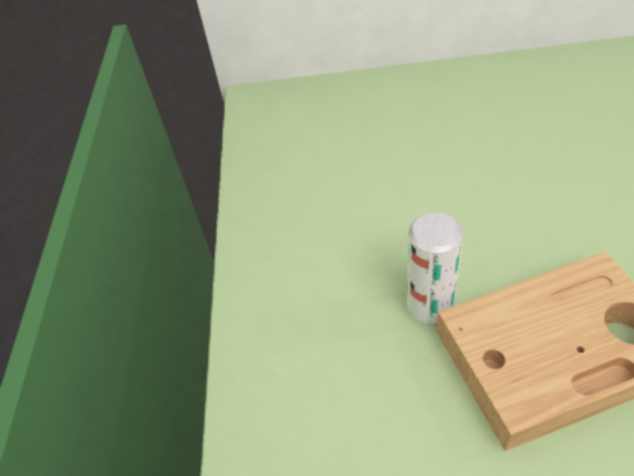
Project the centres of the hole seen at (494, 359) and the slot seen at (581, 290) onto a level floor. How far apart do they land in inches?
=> 5.2 inches
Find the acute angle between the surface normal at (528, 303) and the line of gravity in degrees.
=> 0°
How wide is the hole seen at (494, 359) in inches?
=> 0.9 inches
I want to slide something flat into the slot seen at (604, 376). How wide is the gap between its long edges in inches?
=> 0.9 inches
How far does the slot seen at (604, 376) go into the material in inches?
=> 0.6 inches
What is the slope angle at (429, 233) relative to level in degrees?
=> 0°
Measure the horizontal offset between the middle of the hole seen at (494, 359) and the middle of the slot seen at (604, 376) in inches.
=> 4.0 inches
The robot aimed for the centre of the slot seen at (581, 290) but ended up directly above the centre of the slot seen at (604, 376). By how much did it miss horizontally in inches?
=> 3.9 inches
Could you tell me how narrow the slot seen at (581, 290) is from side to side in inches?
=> 0.7 inches
